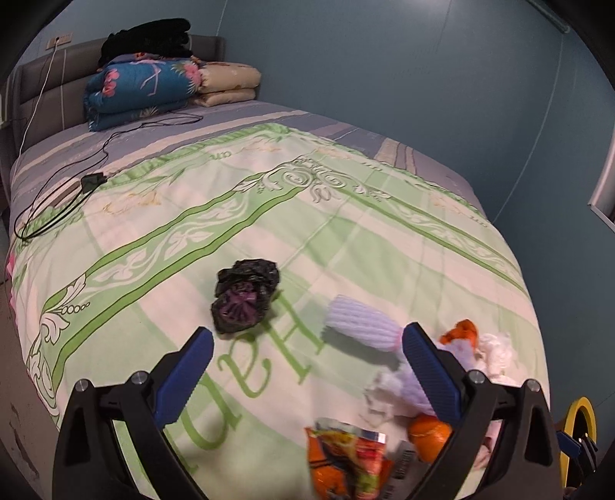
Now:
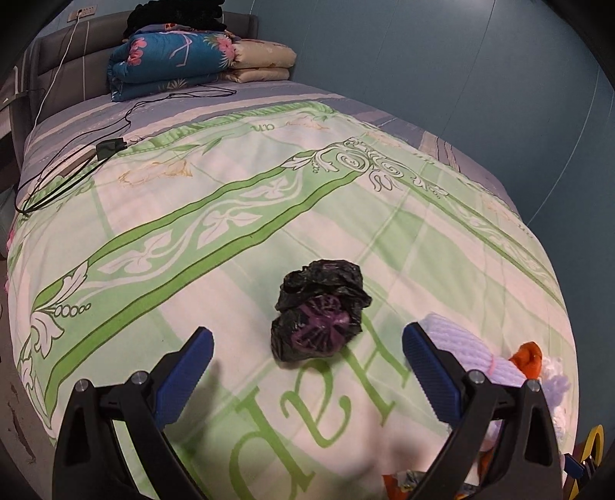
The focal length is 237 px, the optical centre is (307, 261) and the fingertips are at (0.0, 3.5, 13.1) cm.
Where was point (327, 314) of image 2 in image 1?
[241, 294]
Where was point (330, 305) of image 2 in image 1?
[244, 288]
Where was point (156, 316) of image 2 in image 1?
[136, 307]
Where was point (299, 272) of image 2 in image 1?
[228, 269]
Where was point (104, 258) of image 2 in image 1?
[98, 271]
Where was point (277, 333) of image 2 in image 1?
[213, 310]
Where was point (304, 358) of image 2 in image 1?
[235, 330]
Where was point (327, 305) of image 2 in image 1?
[242, 288]
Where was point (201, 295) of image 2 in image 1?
[166, 291]
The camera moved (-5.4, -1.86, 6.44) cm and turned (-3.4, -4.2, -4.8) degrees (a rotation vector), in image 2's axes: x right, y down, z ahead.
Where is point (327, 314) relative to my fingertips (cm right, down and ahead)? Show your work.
Match in image 1: (241, 294)
Lens distortion: small
With the camera's turn undone = (241, 294) rotated by (3.4, 4.2, 4.8) degrees = (258, 275)
Disparity in x = 258 - 327 = -69 px
Pixels from centre = 258 - 307 = -49 px
Depth = (focal length · move right - pixels from centre · move ahead) / disparity = (237 · (-5.4) - (-49) · 6.44) / (-69) = (-1279.8 - (-315.56)) / (-69) = -964.24 / (-69) = 14.0 cm
Right of the camera = (x - centre x) · depth / focal length = (327 - 307) · 14.0 / 237 = 1.2 cm
Down from the camera = (y - centre y) · depth / focal length = (314 - 261) · 14.0 / 237 = 3.1 cm
From the fingertips = (right, down, depth) - fingertips = (1.2, 3.1, 14.0) - (0.0, 3.5, 13.1) = (1.2, -0.4, 0.9) cm
Between the fingers? maybe
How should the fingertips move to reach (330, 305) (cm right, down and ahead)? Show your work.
Match in image 1: (244, 288)
Lens distortion: small
With the camera's turn undone = (244, 288) rotated by (3.4, 4.2, 4.8) degrees = (261, 269)
Disparity in x = 261 - 330 = -69 px
Pixels from centre = 261 - 307 = -46 px
Depth = (focal length · move right - pixels from centre · move ahead) / disparity = (237 · (-5.4) - (-46) · 6.44) / (-69) = (-1279.8 - (-296.24)) / (-69) = -983.56 / (-69) = 14.3 cm
Right of the camera = (x - centre x) · depth / focal length = (330 - 307) · 14.3 / 237 = 1.4 cm
Down from the camera = (y - centre y) · depth / focal length = (305 - 261) · 14.3 / 237 = 2.7 cm
From the fingertips = (right, down, depth) - fingertips = (1.4, 2.7, 14.3) - (0.0, 3.5, 13.1) = (1.4, -0.8, 1.2) cm
Between the fingers? maybe
